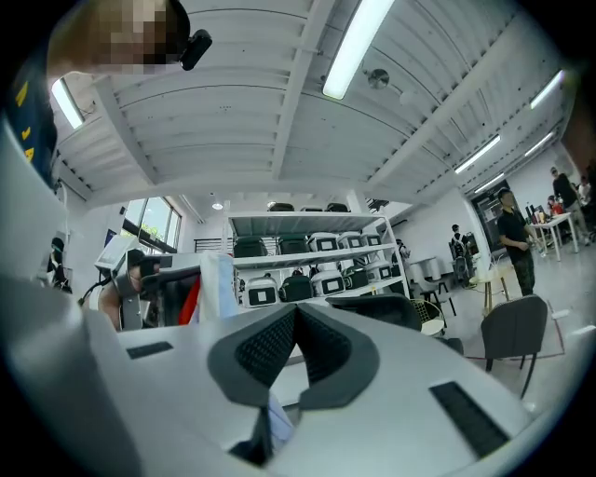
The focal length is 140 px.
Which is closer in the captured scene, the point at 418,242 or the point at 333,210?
the point at 333,210

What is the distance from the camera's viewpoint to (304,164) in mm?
2143

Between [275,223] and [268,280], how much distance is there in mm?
634

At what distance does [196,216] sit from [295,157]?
731.1 cm

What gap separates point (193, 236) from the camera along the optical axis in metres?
6.82

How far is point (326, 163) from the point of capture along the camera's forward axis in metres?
2.18

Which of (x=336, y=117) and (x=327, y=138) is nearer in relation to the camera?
(x=336, y=117)

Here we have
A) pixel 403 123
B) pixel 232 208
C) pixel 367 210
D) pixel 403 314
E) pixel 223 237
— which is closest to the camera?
pixel 403 314

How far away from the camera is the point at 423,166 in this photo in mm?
2279

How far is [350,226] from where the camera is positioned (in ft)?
6.69

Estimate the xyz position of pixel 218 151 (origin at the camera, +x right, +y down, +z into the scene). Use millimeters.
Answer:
(-1122, -1174, 1643)

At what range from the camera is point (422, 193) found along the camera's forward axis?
129.22 inches

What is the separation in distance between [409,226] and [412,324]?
5780mm

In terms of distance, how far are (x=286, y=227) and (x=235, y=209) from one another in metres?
5.88

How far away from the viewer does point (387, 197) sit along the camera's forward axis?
9.592ft

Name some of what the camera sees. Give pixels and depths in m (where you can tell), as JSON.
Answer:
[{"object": "garment", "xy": [215, 284]}, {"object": "chair", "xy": [372, 307], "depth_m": 0.358}]

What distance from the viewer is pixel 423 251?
4056 mm

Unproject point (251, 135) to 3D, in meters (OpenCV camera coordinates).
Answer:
(-0.598, -1.279, 1.536)
